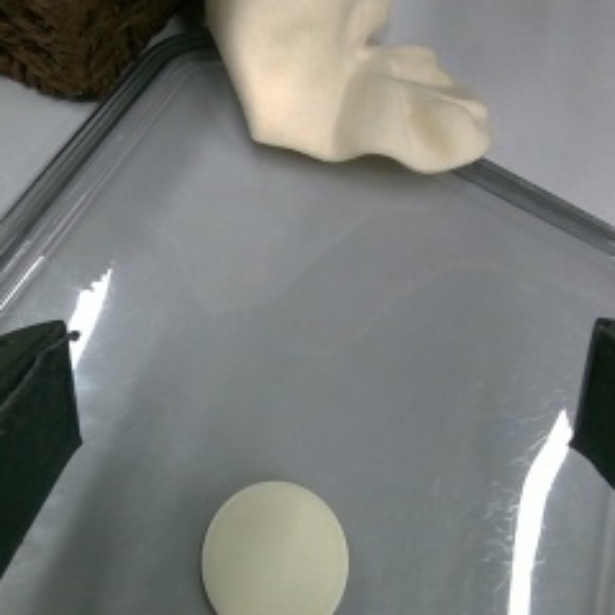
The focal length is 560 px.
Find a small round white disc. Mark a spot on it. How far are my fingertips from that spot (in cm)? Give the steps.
Where the fingertips would meet: pixel (319, 344), depth ≈ 11.4 cm
Small round white disc: pixel (272, 565), depth ≈ 12.9 cm
Ahead = object depth − fingertip depth = 12.9 − 11.4 = 1.5 cm
Right of the fingertips ≈ -0.9 cm
Down from the fingertips ≈ 5.2 cm
Distance = √(ahead² + right² + down²) = √(1.5² + (-0.9)² + 5.2²) = 5.5 cm
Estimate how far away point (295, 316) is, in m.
0.161
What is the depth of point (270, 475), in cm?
14.1
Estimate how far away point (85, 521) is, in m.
0.127
